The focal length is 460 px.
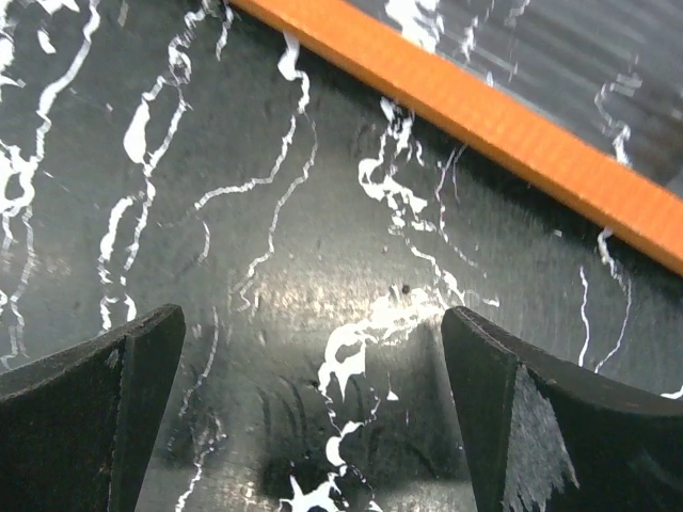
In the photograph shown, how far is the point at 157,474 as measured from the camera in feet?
0.537

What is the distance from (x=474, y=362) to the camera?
0.117 meters

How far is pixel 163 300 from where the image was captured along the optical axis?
17.7 cm

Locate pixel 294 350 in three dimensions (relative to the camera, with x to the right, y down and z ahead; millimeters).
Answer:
(-18, 35, 173)

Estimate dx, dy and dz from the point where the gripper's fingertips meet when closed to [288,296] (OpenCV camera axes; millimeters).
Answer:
(-10, -4, 29)

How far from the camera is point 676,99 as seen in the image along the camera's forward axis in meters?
0.192

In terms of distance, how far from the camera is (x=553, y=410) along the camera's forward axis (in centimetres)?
7.7

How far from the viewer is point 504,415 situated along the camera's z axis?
9.7 centimetres

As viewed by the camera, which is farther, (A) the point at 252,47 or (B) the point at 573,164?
(A) the point at 252,47

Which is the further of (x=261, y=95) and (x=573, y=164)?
(x=261, y=95)

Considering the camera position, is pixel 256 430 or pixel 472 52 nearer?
pixel 256 430

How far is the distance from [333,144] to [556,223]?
0.310ft

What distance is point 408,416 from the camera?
168mm

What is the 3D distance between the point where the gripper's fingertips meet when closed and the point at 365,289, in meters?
0.035

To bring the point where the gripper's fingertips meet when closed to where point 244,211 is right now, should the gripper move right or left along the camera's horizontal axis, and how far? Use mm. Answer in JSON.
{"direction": "left", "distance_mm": 29}

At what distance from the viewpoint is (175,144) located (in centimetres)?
19.1

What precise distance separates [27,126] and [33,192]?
0.100ft

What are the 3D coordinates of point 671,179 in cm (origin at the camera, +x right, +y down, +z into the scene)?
(13.2, -3.0, 18.5)

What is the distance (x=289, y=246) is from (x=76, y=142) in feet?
0.334

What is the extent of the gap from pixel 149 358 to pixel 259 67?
0.442 ft

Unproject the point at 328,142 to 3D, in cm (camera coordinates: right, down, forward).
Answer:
(-0.6, -4.7, 19.1)

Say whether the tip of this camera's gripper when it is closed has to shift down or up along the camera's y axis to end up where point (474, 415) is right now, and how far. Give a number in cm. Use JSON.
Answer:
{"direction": "down", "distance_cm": 2.2}

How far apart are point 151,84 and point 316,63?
7.2cm

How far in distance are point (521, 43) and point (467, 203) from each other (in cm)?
7.6

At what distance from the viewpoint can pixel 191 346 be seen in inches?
6.83
